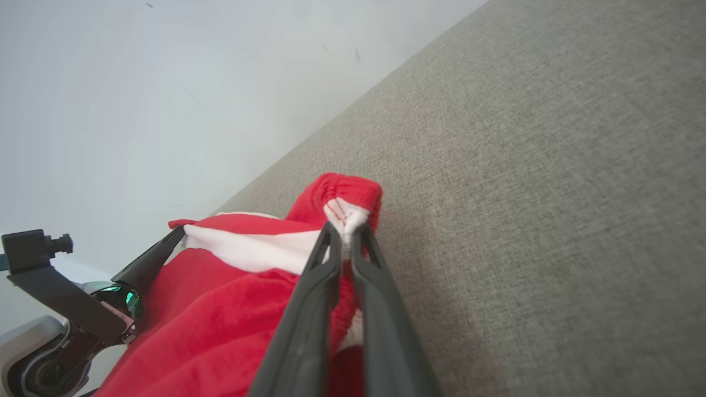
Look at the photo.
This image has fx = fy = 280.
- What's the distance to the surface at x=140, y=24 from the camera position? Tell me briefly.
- The range from the camera to the surface at x=140, y=24 is 36.9 cm.
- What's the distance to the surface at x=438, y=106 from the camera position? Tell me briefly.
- The range from the camera to the surface at x=438, y=106 is 16.4 cm.
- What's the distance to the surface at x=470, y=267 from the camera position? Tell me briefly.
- The range from the camera to the surface at x=470, y=267 is 10.1 cm.
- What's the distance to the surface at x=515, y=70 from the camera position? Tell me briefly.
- The range from the camera to the surface at x=515, y=70 is 13.9 cm.
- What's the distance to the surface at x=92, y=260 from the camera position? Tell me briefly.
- The range from the camera to the surface at x=92, y=260 is 86.5 cm.
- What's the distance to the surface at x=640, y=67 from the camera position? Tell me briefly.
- The range from the camera to the surface at x=640, y=67 is 9.7 cm.
